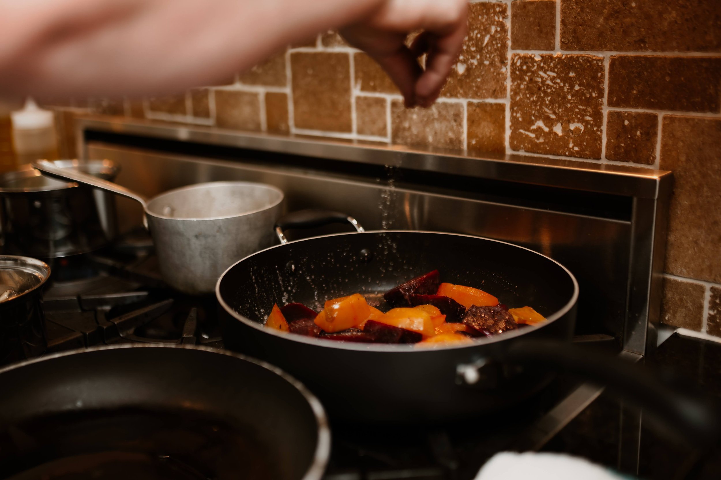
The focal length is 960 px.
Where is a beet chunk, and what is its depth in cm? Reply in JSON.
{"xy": [489, 320], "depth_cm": 81.8}
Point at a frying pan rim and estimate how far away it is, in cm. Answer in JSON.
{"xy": [397, 348], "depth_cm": 68.9}
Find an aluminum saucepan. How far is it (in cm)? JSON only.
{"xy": [200, 226], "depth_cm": 94.9}
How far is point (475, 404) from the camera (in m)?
0.709
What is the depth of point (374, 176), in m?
1.049
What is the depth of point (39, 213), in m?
1.073
